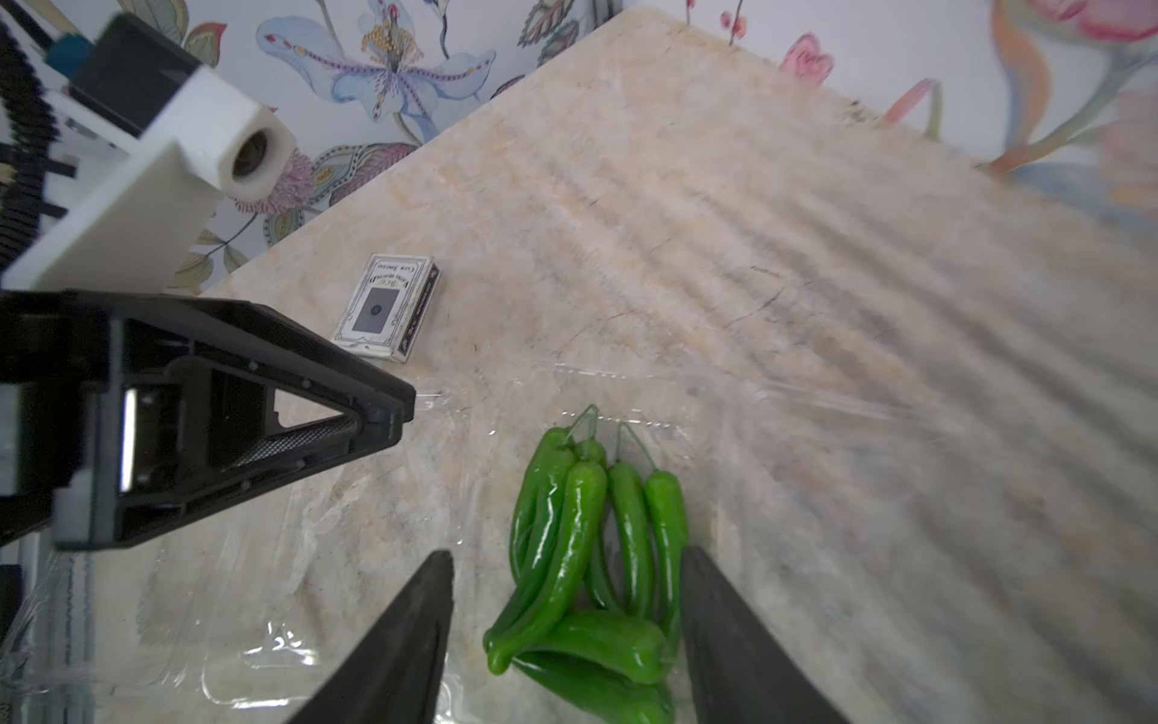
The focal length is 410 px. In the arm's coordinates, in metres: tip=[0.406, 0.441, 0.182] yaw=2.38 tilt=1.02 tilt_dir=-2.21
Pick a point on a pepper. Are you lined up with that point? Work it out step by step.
Pepper: pixel (585, 499)
Spot straight below the gripper: (614, 595)
Error right in the picture ≈ -0.011 m
Error up in the picture ≈ 0.039 m
Picture right, in the arm's axes = (cos(yaw), sin(yaw)) = (cos(2.38), sin(2.38)) = (-0.724, 0.690)
Picture up, in the arm's axes = (-sin(yaw), cos(yaw)) = (-0.690, -0.724)
Move = error right × picture right + error up × picture up = -0.011 × (-0.724, 0.690) + 0.039 × (-0.690, -0.724) = (-0.019, -0.036) m
Goal = tip + move = (0.406, 0.441) + (-0.019, -0.036) = (0.387, 0.405) m
Length of the move = √((-0.019)² + (-0.036)²) = 0.041 m
Lined up (within 0.02 m)? 0.041 ≥ 0.02, so no
